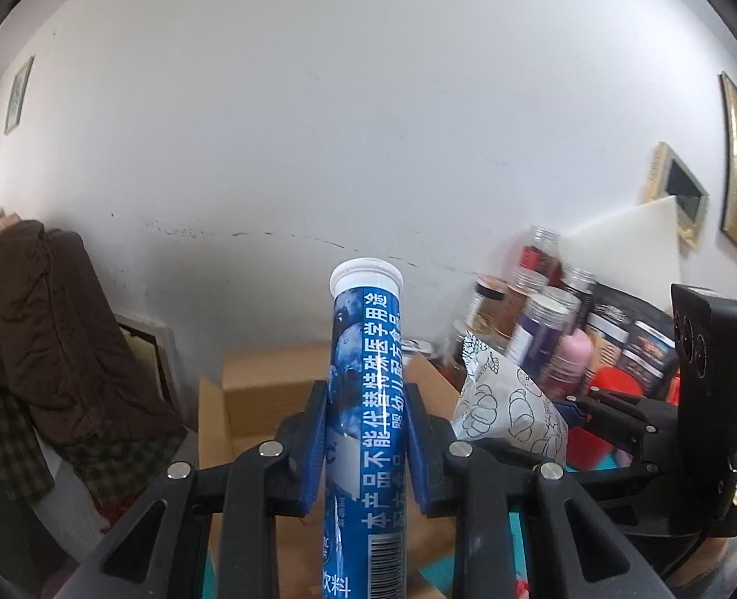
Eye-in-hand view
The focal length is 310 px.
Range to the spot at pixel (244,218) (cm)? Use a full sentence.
The spot at pixel (244,218) has a depth from the camera of 55.5 cm.

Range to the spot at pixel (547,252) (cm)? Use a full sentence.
The spot at pixel (547,252) has a depth from the camera of 45.8 cm.

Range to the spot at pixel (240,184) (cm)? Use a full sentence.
The spot at pixel (240,184) has a depth from the camera of 53.1 cm.

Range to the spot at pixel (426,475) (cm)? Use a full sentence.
The spot at pixel (426,475) has a depth from the camera of 7.0 cm.

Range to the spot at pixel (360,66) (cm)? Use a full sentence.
The spot at pixel (360,66) has a depth from the camera of 42.5 cm.

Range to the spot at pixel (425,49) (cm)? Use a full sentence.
The spot at pixel (425,49) has a depth from the camera of 39.7 cm.

